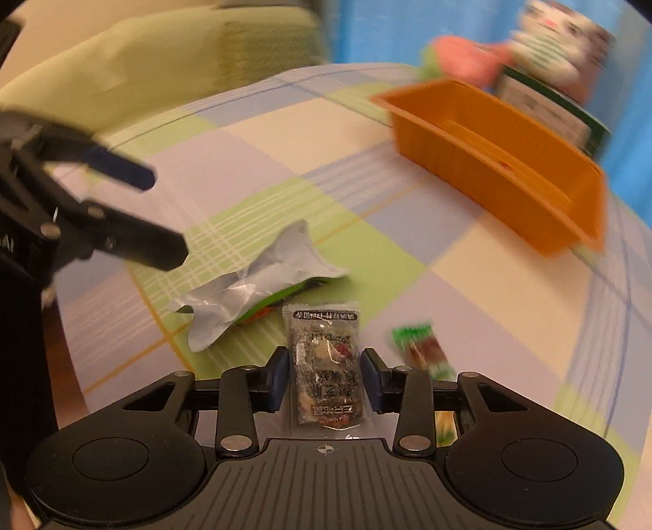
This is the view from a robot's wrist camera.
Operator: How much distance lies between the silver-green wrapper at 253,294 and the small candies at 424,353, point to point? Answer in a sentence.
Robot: The small candies at 424,353 lie at a distance from the silver-green wrapper at 253,294 of about 4.0 inches.
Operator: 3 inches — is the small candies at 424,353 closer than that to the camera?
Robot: no
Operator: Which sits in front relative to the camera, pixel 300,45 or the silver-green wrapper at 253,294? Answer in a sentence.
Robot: Comparing how far pixel 300,45 and the silver-green wrapper at 253,294 are from the camera, the nearer is the silver-green wrapper at 253,294.
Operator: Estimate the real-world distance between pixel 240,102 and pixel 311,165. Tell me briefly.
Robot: The Euclidean distance from pixel 240,102 to pixel 311,165 measures 7.8 inches.
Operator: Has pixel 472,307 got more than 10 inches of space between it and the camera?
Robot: no
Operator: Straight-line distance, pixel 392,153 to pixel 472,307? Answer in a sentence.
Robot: The direct distance between pixel 392,153 and pixel 472,307 works out to 7.9 inches.
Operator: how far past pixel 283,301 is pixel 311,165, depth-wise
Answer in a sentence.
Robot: From the camera, pixel 311,165 is more distant than pixel 283,301 by 3.9 inches.
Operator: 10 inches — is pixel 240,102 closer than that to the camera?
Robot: no
